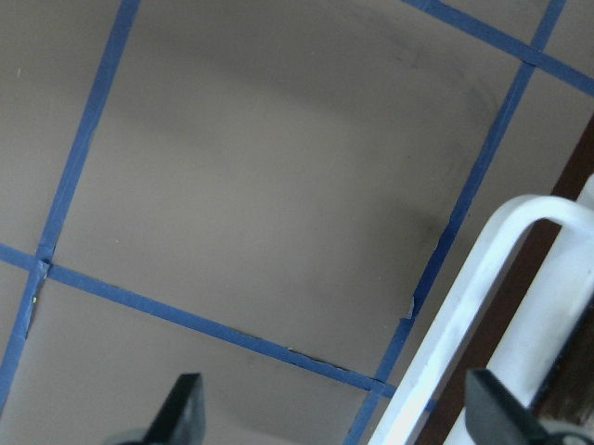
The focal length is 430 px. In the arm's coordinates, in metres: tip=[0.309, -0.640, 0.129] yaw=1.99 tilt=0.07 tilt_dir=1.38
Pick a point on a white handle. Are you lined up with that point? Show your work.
White handle: at (469, 297)
Where the gripper would land: (306, 284)
Gap right in the picture ≈ 0.047 m
Gap up in the picture ≈ 0.034 m, after correcting for the viewing angle (in raw pixels, the point is below the landing spot)
Picture right, in the arm's axes = (cos(yaw), sin(yaw)) = (cos(1.99), sin(1.99)) = (-0.407, 0.913)
Picture up, in the arm's axes = (-sin(yaw), cos(yaw)) = (-0.913, -0.407)
Move = gap right × picture right + gap up × picture up = 0.047 × (-0.407, 0.913) + 0.034 × (-0.913, -0.407) = (-0.050, 0.029) m
Goal = tip + move = (0.309, -0.640) + (-0.050, 0.029) = (0.259, -0.611) m
Distance to move = √((-0.050)² + 0.029²) = 0.058 m
Lined up (within 0.02 m)? 0.058 ≥ 0.02, so no
